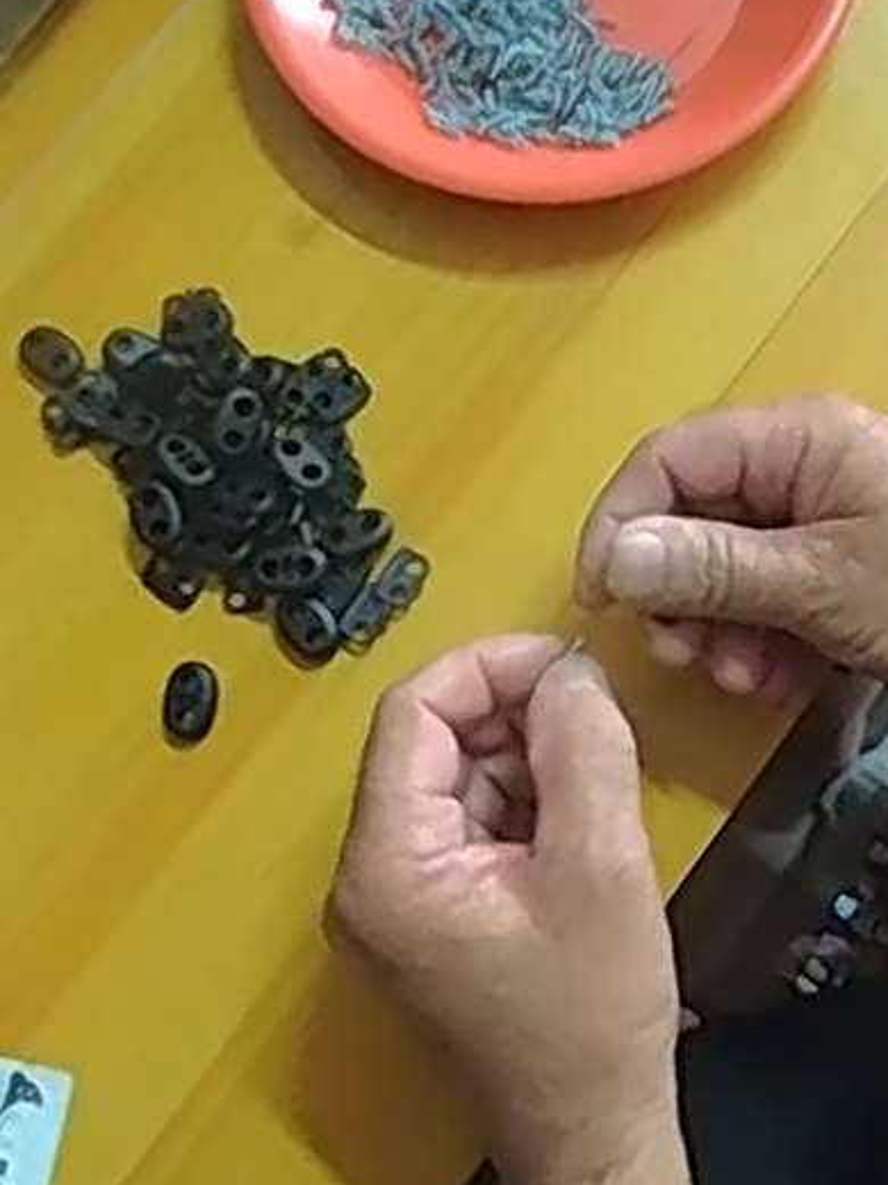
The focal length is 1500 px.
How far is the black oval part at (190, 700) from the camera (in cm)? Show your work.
Edges: (196, 660), (182, 750)
Actual span ≈ 2.6 cm
Span in the image = √((196 - 182)² + (750 - 660)²) = 91 px
Distance from the camera = focal length × actual span / span in the image = 1500 × 2.6 / 91 = 42.9 cm
